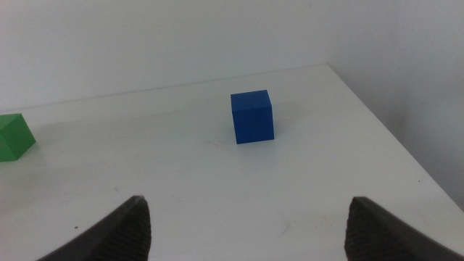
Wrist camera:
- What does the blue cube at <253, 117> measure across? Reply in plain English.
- Around 4.9 centimeters across.
